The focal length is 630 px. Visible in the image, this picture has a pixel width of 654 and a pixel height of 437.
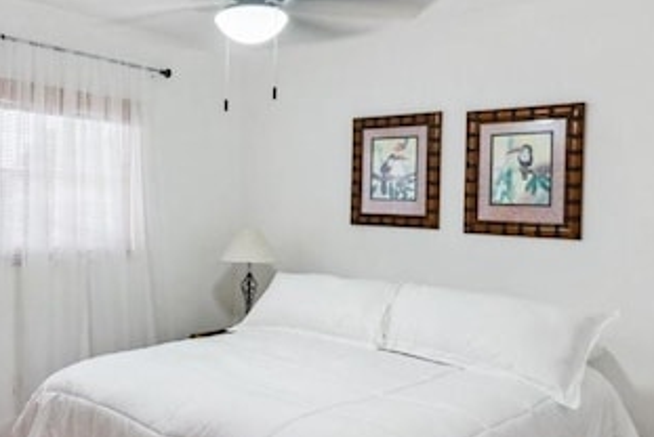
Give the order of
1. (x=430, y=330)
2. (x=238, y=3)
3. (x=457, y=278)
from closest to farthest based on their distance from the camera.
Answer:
(x=238, y=3), (x=430, y=330), (x=457, y=278)

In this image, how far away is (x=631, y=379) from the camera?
122 inches

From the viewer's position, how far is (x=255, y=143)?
4.29m

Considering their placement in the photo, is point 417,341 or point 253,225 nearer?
point 417,341

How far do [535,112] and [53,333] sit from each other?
2.63 metres

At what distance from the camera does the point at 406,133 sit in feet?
11.9

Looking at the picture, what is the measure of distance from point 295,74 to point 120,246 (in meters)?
1.56

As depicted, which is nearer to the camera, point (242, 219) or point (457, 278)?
point (457, 278)

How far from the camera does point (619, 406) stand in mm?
2872

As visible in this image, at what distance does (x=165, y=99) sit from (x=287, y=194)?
3.25 ft

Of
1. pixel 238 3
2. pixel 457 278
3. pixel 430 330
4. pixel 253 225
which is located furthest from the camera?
pixel 253 225

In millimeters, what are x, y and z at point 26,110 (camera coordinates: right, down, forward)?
(-1508, -547, 2953)

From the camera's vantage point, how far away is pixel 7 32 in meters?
2.92

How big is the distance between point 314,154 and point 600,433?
2.11m

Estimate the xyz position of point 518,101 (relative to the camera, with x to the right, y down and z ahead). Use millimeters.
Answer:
(891, -571, 3341)

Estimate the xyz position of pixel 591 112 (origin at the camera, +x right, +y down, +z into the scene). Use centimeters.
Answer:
(115, -48, 317)

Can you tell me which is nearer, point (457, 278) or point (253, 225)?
point (457, 278)

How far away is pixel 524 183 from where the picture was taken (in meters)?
3.31

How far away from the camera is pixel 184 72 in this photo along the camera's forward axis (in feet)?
12.9

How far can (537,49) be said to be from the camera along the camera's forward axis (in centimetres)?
328

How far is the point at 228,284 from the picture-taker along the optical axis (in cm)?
431

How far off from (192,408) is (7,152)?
174cm

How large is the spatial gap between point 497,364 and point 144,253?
6.46 feet
